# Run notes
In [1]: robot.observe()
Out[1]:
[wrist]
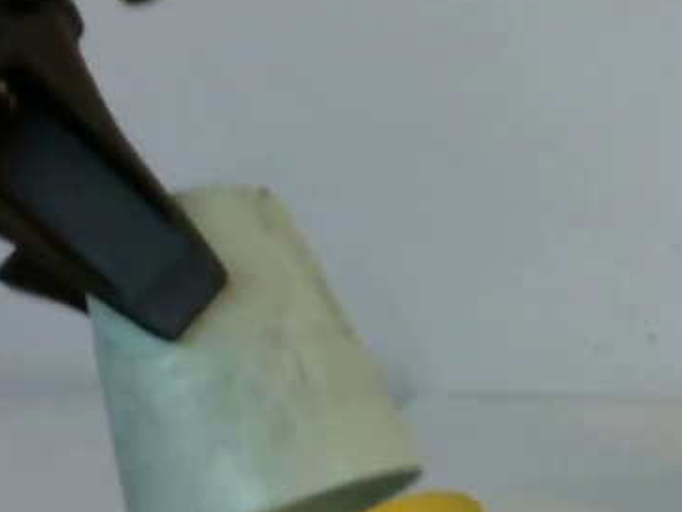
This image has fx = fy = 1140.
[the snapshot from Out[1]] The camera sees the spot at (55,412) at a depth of 44.4 in.
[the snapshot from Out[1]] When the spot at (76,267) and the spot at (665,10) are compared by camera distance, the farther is the spot at (665,10).
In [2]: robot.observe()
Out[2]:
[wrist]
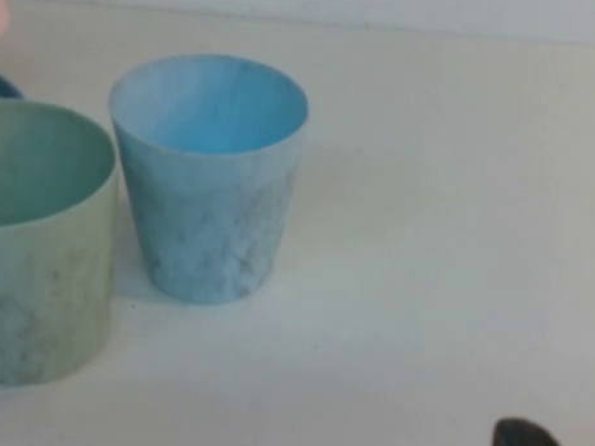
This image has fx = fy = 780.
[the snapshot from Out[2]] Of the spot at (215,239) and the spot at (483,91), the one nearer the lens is the spot at (215,239).
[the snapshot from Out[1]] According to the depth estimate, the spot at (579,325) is 31.4 in from the camera.
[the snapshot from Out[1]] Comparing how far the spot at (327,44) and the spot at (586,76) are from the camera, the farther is the spot at (327,44).
